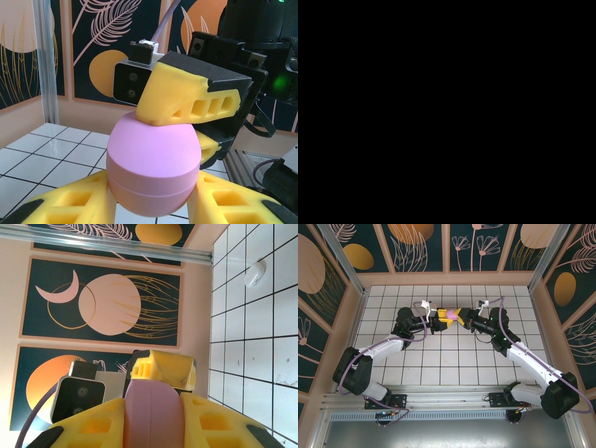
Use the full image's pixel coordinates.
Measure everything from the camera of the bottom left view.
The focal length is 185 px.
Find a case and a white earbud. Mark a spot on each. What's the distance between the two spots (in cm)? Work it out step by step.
Case: at (151, 410), depth ~ 7.4 cm
White earbud: at (255, 274), depth ~ 45.9 cm
Difference across the image ~ 32.7 cm
Depth difference = 45.9 - 7.4 = 38.5 cm
Straight-line distance = sqrt(difference across the image**2 + depth difference**2) = sqrt(32.7**2 + 38.5**2) = 50.5 cm
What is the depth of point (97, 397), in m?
0.17
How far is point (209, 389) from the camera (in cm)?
69.3
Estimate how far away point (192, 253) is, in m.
0.80
